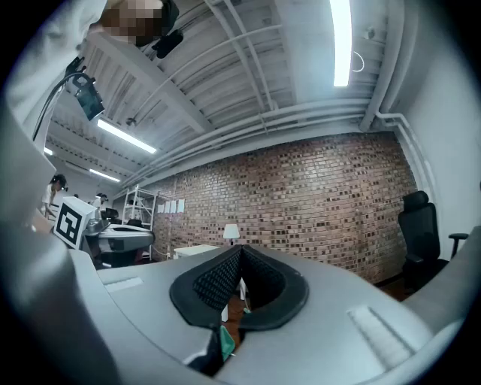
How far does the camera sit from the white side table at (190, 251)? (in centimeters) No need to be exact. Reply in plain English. The white side table at (190, 251) is at a depth of 131 cm.
